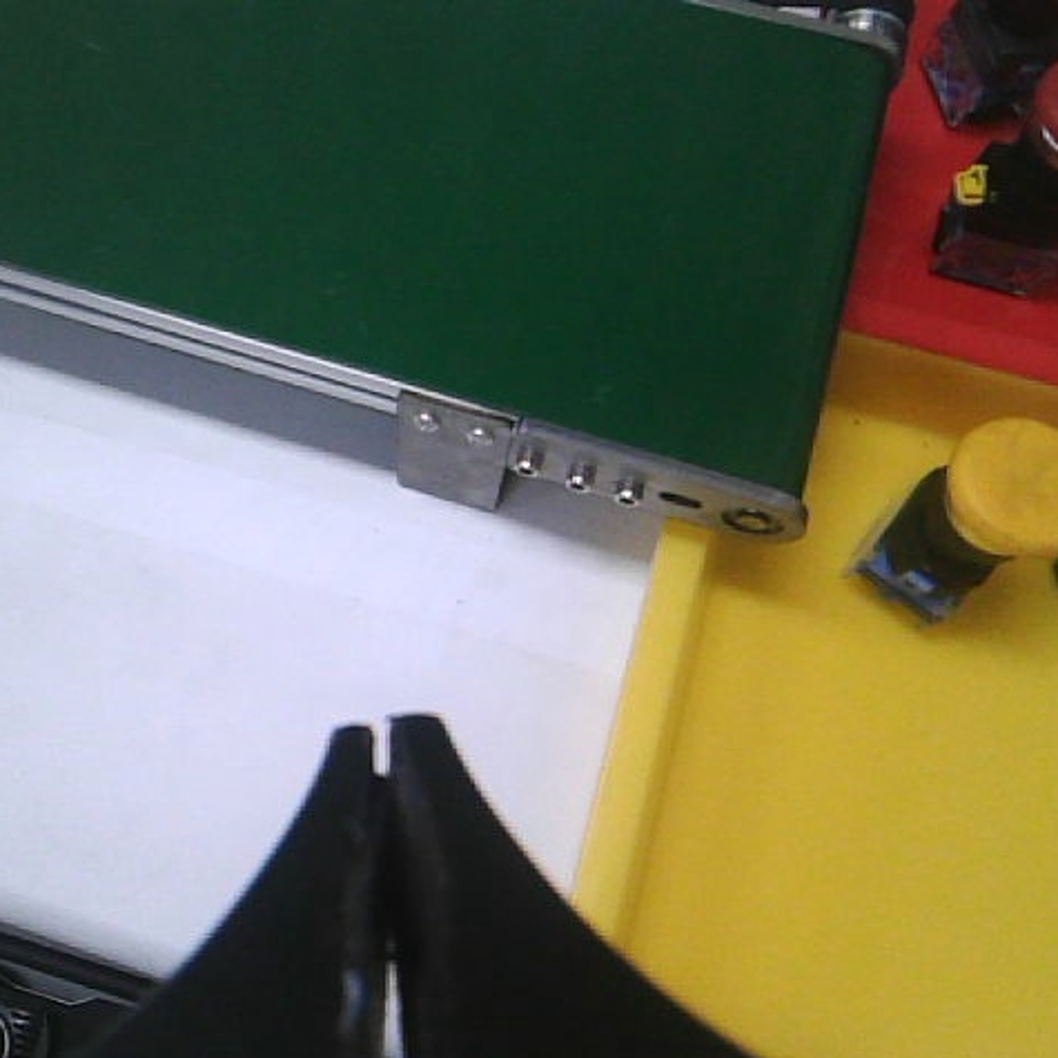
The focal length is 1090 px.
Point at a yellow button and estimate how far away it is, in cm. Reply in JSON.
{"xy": [1021, 491], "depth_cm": 28.1}
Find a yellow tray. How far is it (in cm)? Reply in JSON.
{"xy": [843, 851], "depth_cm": 32.3}
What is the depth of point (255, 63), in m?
0.337
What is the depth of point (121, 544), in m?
0.361
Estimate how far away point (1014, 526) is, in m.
0.278
